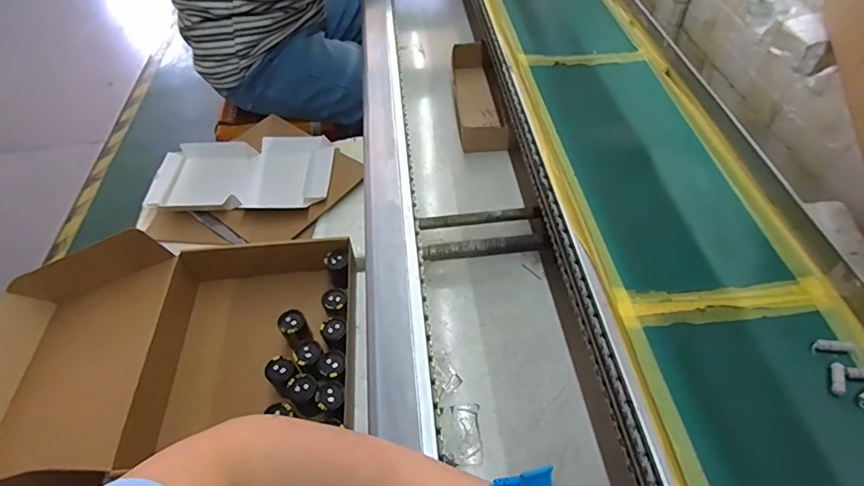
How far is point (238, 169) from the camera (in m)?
0.803
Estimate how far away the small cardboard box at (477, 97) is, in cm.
75.1
